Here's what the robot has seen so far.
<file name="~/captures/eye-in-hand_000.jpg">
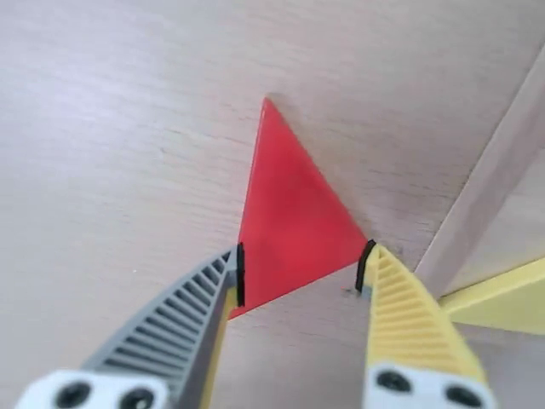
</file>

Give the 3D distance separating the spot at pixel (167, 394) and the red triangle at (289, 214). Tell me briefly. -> About 8cm apart.
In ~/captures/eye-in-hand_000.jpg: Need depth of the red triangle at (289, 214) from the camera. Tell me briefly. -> Depth: 14cm.
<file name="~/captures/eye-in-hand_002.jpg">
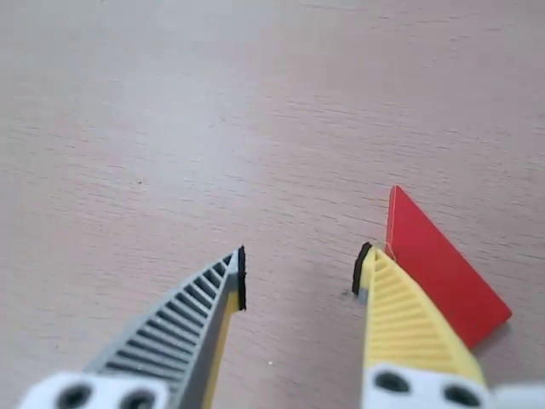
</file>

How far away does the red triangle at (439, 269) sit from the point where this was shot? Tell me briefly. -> Close to 16cm.
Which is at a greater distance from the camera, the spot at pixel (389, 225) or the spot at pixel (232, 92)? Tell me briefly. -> That would be the spot at pixel (232, 92).
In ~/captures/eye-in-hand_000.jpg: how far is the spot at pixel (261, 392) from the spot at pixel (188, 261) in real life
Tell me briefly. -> Around 10cm.
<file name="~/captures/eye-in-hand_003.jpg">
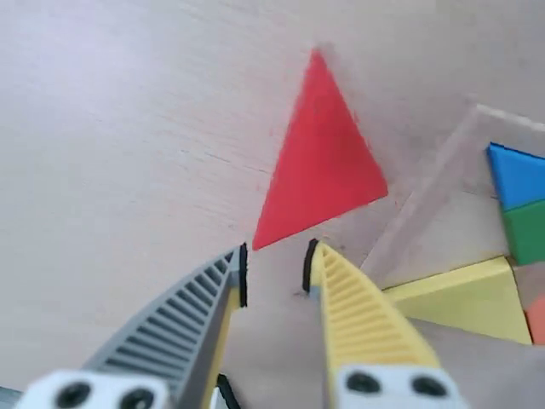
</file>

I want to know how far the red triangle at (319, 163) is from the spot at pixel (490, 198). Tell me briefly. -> Looks like 7cm.
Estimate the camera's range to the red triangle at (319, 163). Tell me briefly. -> The red triangle at (319, 163) sits about 16cm away.
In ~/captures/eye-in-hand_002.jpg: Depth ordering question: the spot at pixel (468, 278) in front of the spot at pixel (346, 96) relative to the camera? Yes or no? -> Yes.
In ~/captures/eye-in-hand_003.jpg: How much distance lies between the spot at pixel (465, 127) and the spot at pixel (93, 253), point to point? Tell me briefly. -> Somewhere around 18cm.
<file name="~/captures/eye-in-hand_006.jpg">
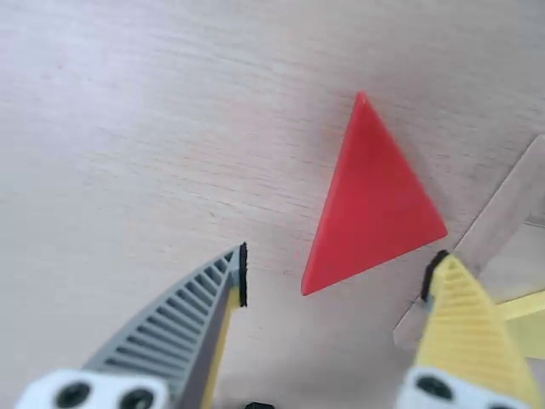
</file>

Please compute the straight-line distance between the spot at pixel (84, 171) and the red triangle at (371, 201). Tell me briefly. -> About 11cm, straight-line.
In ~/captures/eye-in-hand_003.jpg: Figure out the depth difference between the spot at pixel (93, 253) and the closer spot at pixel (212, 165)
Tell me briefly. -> Estimated 4cm.
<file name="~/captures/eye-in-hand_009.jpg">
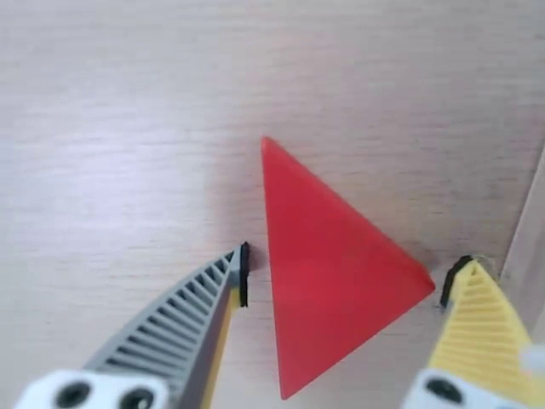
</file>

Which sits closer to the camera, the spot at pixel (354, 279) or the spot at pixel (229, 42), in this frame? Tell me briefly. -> The spot at pixel (229, 42).
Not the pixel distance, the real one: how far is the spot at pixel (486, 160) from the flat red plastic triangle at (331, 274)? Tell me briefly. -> It's about 5cm.
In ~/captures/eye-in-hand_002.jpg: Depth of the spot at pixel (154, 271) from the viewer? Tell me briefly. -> That's 17cm.
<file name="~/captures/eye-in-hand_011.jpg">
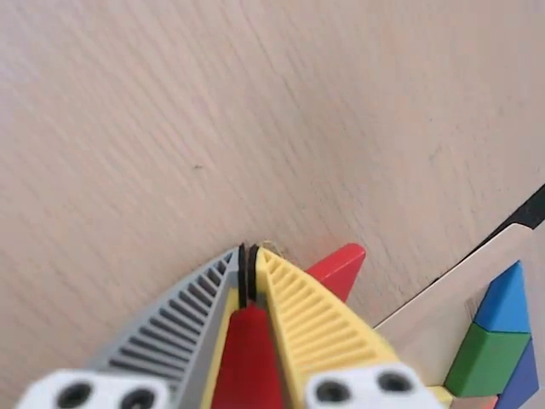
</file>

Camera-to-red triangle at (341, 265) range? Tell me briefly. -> 14cm from the camera.
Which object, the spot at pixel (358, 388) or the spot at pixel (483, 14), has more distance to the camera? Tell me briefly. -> The spot at pixel (483, 14) is further.
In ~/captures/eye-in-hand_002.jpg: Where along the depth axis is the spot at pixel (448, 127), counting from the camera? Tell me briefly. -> 19cm, roughly.
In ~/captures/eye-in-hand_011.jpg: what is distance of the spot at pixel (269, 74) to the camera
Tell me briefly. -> I'd say 11cm.
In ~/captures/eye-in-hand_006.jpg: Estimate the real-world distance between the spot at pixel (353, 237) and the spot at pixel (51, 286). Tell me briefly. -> Approximately 15cm.
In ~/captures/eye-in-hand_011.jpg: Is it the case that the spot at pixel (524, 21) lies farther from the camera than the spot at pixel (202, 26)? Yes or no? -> Yes.
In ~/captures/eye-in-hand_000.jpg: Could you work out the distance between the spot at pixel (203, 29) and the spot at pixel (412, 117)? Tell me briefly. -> I get 7cm.
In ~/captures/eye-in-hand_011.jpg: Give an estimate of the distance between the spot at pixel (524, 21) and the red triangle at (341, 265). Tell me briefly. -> Around 12cm.
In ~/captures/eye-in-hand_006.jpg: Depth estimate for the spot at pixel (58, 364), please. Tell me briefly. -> About 24cm.
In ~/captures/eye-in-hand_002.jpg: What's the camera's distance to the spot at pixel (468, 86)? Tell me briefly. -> That's 19cm.
